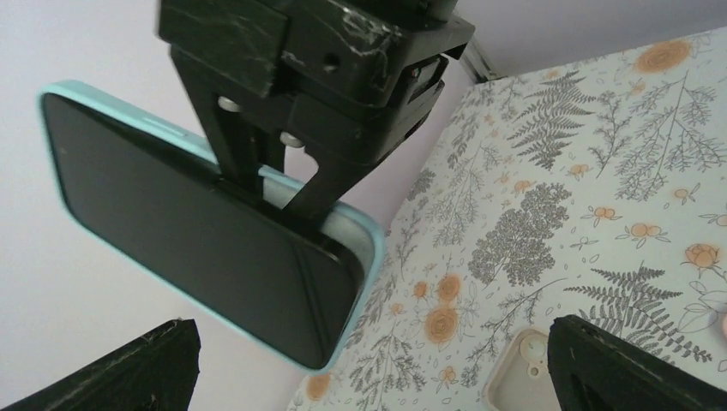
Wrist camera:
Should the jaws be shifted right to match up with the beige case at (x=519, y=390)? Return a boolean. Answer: true
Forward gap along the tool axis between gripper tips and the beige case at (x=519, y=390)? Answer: around 0.14m
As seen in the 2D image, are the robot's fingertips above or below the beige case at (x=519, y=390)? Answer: above
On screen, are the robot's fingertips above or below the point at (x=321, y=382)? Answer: above
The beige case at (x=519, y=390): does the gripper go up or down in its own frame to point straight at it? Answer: down
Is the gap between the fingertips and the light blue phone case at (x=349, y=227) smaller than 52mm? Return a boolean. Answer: true
